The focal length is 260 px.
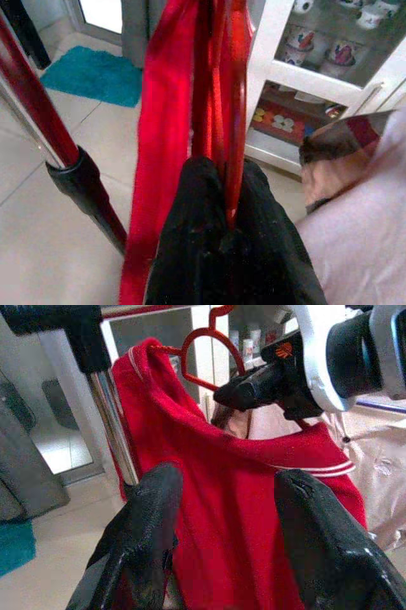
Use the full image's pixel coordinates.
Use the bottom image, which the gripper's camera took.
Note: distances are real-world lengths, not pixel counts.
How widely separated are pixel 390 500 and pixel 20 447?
1.018 m

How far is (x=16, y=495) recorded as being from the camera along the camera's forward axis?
0.899 m

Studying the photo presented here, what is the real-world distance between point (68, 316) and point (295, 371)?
14.3 centimetres

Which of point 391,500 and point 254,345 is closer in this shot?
point 391,500

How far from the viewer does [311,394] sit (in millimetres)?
164

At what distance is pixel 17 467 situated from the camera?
0.867 meters

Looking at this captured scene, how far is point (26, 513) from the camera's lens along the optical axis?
948mm

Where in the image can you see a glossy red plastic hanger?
(209,359)

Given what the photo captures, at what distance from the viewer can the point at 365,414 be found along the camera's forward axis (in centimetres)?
35.7

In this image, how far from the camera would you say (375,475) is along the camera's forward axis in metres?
0.396

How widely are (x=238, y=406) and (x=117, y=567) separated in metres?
0.148

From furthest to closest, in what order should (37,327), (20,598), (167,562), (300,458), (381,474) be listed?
(20,598) > (381,474) > (300,458) > (37,327) > (167,562)

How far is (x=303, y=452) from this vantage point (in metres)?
0.201

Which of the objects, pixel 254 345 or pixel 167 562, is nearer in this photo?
pixel 167 562

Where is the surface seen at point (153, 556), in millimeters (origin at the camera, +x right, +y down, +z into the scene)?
(-13, 25, 64)

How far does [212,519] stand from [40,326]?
230 millimetres

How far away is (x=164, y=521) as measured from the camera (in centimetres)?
7.3

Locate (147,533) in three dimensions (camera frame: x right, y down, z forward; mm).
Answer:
(-14, 19, 63)
